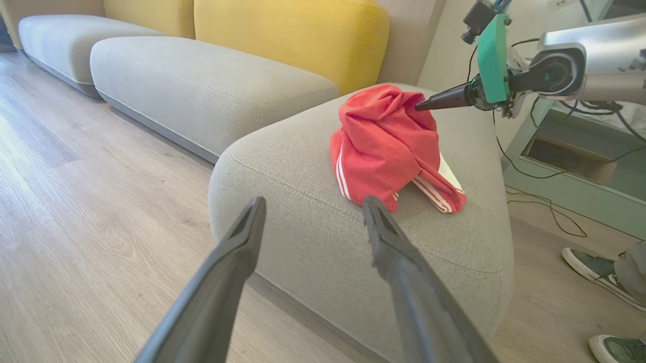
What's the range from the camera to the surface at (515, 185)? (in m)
1.233 meters
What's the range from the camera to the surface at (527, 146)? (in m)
1.163 meters
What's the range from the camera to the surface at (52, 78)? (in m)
1.456 meters
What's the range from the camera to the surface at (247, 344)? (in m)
0.486 meters
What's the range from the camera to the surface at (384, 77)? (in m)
1.247 meters
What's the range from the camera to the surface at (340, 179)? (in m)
0.361 meters
